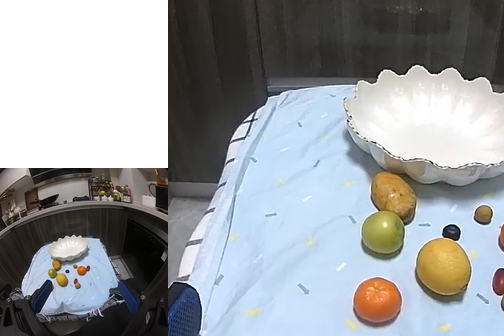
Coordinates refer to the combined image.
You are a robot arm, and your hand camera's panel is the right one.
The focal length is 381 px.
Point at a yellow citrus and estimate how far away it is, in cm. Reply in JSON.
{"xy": [443, 266], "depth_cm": 35.4}
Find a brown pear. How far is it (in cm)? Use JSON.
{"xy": [394, 195], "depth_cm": 45.5}
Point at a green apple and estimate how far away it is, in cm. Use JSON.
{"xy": [381, 232], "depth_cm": 39.9}
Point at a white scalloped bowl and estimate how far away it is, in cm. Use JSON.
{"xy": [436, 129], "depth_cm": 60.9}
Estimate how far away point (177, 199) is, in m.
1.137
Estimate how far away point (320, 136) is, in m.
0.591
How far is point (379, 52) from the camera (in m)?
0.819
